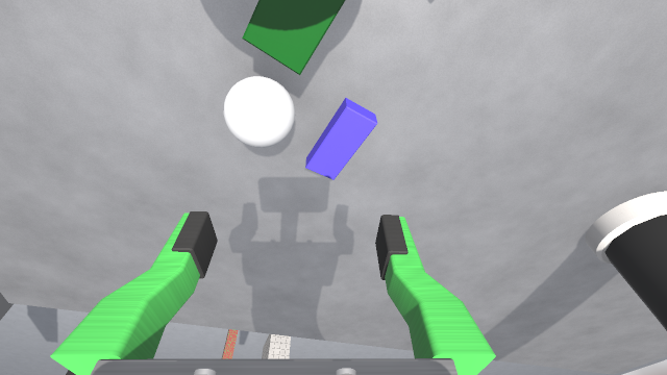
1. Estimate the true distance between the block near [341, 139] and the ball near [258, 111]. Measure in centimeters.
6.4 cm
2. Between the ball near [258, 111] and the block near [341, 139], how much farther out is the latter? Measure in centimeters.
4.3 cm
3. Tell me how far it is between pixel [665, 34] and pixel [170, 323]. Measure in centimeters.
286.7 cm
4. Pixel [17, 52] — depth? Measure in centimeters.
17.8 cm
